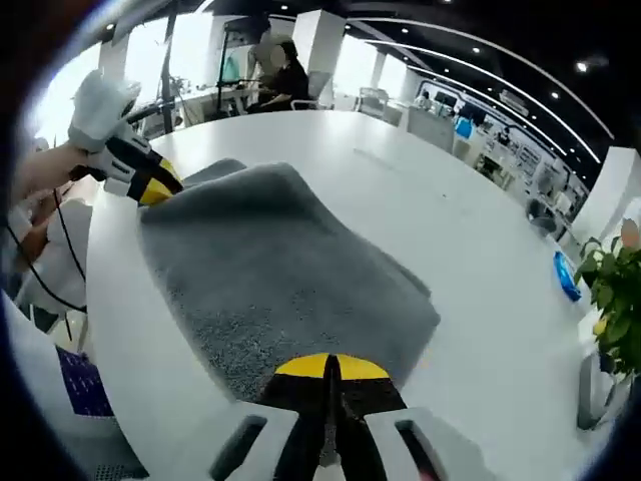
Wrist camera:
Out of pixel 458,388 and pixel 465,139, which one is the farther away? Tell me briefly. Pixel 465,139 is the farther one.
Work out whether pixel 387,125 or pixel 464,145 is the more distant one. Tell me briefly. Looks like pixel 464,145.
Judging by depth only, is pixel 313,186 nearer to the viewer than pixel 315,337? Yes or no? no
What is the depth value of pixel 469,203? Tell me briefly. Maybe 409 millimetres.
